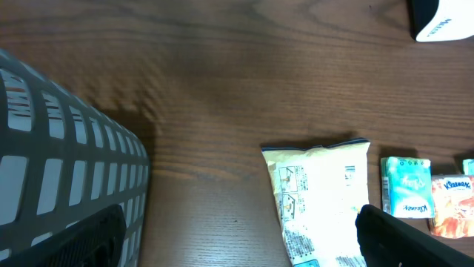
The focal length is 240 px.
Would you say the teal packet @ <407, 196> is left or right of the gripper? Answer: right
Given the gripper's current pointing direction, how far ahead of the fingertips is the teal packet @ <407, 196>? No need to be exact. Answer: around 6 inches
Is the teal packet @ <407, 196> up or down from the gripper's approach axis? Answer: down
